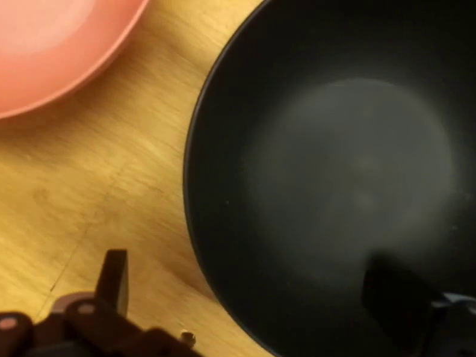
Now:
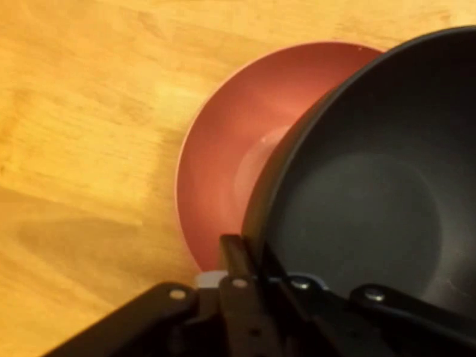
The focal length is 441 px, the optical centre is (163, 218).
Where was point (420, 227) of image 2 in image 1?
out of view
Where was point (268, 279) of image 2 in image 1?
on the gripper
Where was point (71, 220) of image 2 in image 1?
out of view
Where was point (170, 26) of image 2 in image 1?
out of view
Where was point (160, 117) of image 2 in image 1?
out of view
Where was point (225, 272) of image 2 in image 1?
on the gripper
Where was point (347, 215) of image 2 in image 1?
out of view
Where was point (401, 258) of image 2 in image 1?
out of view
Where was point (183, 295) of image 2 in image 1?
on the gripper
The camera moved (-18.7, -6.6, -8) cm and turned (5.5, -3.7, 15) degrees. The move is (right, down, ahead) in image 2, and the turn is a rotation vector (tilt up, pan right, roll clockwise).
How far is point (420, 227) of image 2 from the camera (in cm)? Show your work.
Same point in image 1: out of view, so can't triangulate
Depth ≈ 19.9 cm
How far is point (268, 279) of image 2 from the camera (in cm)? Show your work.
Same point in image 1: it moves with the camera, so can't triangulate
Depth ≈ 13.6 cm
